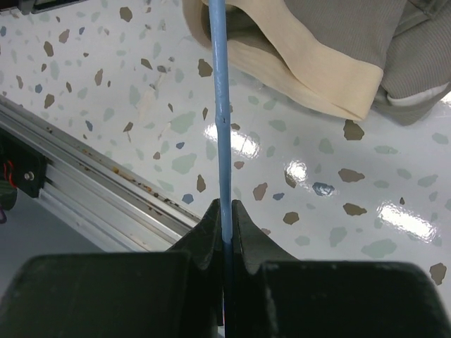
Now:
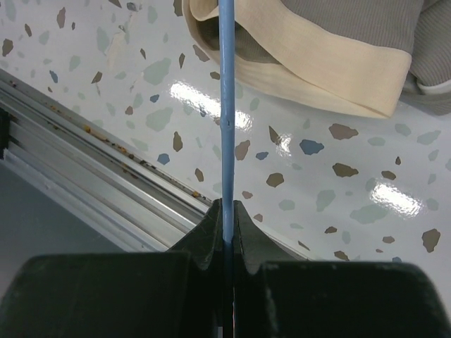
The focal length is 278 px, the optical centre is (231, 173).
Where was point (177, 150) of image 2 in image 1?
[200, 191]
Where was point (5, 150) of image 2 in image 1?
[40, 190]
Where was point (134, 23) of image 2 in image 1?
[163, 82]
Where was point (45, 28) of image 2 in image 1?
[84, 85]
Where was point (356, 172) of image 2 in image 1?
[365, 211]
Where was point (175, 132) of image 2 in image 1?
[199, 175]
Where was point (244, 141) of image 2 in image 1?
[262, 183]
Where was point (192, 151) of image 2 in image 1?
[214, 192]
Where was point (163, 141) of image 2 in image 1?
[188, 182]
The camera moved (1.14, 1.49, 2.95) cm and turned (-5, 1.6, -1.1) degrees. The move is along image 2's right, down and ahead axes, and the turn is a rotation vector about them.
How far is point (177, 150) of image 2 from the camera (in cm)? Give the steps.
Match in image 1: (200, 191)
Lens distortion: small
Corrected for the turn = (200, 191) rotated by (5, -1.6, 1.1) degrees = (192, 166)
Parallax in y = 166 − 150 = 16 px
Pixels from centre = 166 − 173 = -7 px
Depth = (focal length × move down − pixels from centre × move ahead) ÷ parallax = (278 × 1.49 − (-7) × 2.95) ÷ 16 = (414.22 − (-20.65)) ÷ 16 = 434.87 ÷ 16 = 27.2 cm
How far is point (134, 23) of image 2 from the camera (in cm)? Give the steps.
Match in image 1: (163, 82)
Lens distortion: small
Corrected for the turn = (163, 82) rotated by (5, -1.6, 1.1) degrees = (154, 52)
Parallax in y = 52 − 23 = 29 px
Pixels from centre = 52 − 173 = -121 px
Depth = (focal length × move down − pixels from centre × move ahead) ÷ parallax = (278 × 1.49 − (-121) × 2.95) ÷ 29 = (414.22 − (-356.95)) ÷ 29 = 771.17 ÷ 29 = 26.6 cm
